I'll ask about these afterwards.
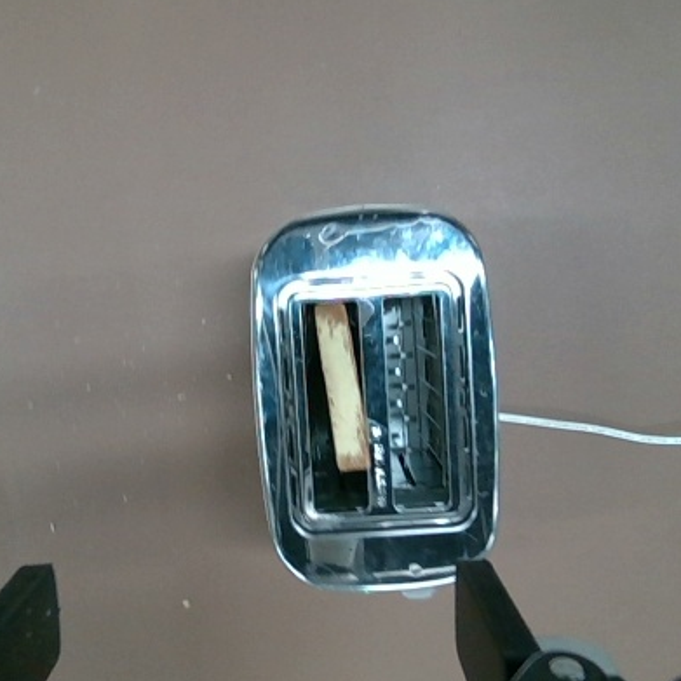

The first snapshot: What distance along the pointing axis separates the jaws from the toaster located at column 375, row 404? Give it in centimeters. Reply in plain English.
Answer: Roughly 26.8 centimetres ahead of the tips.
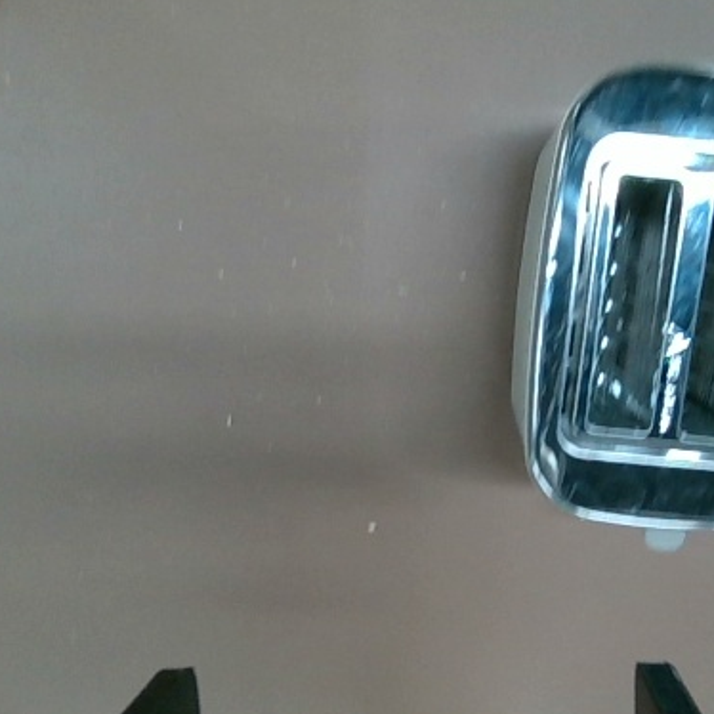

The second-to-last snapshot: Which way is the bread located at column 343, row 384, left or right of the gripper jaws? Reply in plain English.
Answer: That's right.
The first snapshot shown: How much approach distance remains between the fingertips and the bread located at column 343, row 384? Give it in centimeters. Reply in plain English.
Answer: Approximately 27.4 centimetres.
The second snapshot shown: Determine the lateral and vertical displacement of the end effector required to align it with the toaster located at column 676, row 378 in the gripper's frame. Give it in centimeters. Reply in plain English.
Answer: I'd say 12.8 centimetres right and 4.8 centimetres up.
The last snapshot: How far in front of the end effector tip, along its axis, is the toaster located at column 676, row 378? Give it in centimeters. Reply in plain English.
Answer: Close to 24.8 centimetres.
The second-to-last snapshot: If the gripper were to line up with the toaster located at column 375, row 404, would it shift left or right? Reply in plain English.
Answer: My answer: right.
